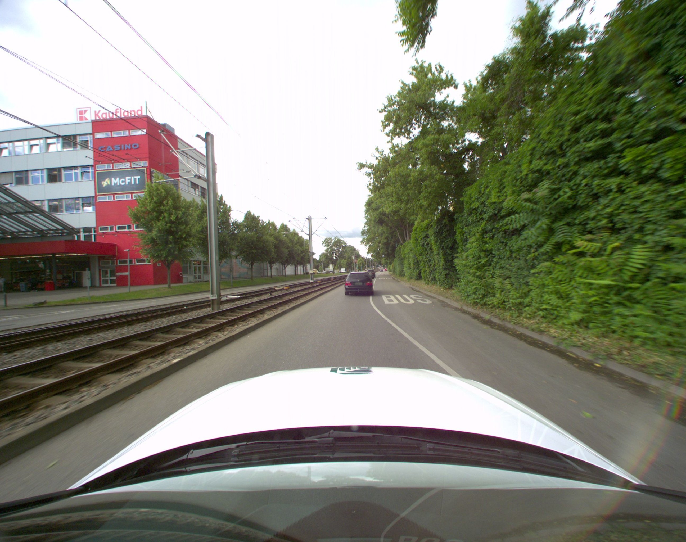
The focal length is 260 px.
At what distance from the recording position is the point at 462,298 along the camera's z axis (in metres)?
10.8

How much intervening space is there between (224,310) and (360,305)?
215 inches

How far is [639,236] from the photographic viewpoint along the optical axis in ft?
12.5

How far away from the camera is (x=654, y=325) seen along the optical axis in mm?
3572

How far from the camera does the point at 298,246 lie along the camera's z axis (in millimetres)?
73284

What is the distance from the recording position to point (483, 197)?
26.2ft

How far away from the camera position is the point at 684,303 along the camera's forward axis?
3.33m

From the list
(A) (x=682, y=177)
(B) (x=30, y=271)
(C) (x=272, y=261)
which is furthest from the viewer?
(C) (x=272, y=261)

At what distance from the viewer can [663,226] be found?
11.7 ft

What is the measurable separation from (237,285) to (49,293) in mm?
18993

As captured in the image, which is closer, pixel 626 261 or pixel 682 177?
pixel 682 177

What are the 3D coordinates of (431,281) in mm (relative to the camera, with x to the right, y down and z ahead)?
(5999, 876, 18339)

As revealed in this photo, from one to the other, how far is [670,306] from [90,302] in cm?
2919

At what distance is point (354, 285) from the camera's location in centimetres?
1456

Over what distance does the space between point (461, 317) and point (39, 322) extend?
52.7 ft

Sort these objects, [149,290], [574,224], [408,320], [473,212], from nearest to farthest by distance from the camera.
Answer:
1. [574,224]
2. [408,320]
3. [473,212]
4. [149,290]

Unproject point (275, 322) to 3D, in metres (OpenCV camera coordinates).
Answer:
(-2.14, 1.55, 7.63)

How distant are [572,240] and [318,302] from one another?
9.53 meters

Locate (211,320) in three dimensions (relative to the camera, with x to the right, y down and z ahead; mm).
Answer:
(-4499, 1665, 8453)

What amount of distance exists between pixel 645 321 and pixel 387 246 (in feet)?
138

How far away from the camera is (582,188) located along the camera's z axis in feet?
15.7

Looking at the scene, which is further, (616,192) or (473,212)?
(473,212)

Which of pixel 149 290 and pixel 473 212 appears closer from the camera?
pixel 473 212
